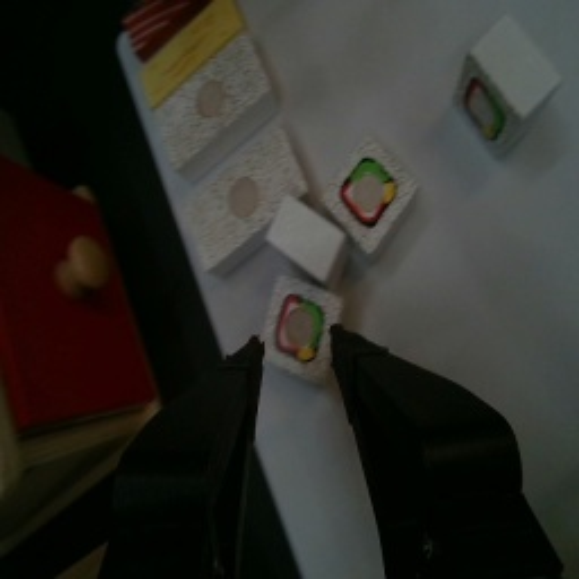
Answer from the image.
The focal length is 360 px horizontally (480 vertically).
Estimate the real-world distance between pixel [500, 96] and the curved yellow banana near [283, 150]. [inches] not in the image
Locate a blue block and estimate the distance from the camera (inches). not in view
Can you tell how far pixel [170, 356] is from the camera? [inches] 9.2 inches
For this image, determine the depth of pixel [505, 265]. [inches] 7.6 inches
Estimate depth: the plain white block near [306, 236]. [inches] 7.3 inches
